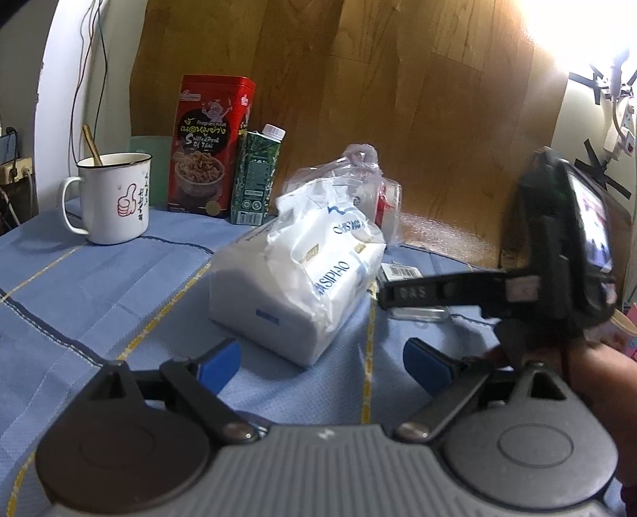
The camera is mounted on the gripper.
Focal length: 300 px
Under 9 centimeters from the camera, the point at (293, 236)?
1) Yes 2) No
2)
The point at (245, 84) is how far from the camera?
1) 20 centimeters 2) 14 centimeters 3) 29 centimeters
3)
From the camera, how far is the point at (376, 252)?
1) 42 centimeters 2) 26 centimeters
2)
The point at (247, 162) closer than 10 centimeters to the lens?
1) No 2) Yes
1)
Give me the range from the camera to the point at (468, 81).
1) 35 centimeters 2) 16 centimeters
1)
